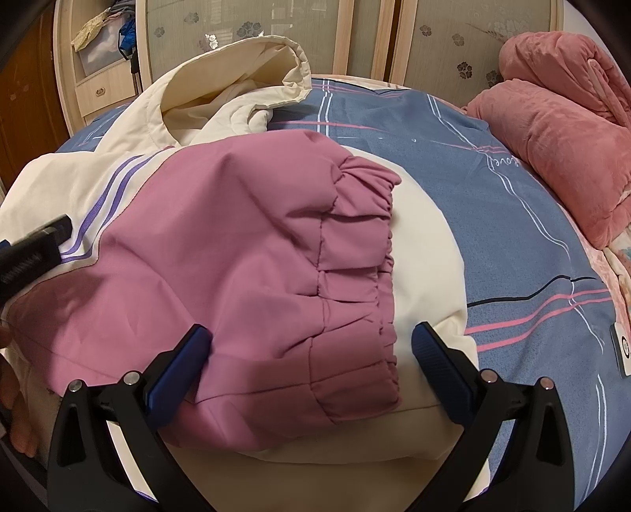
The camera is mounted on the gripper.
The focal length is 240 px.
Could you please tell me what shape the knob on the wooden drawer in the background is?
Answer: It looks round.
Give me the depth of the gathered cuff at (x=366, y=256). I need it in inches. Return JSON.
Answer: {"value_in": 4.0}
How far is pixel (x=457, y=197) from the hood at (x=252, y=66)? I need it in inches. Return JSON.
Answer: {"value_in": 14.4}
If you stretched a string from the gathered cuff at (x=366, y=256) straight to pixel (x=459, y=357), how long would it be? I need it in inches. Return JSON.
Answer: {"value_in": 2.3}
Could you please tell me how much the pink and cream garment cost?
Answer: Sorry, the photo can't tell.
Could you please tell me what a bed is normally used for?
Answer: A bed is normally used for sleeping or resting on.
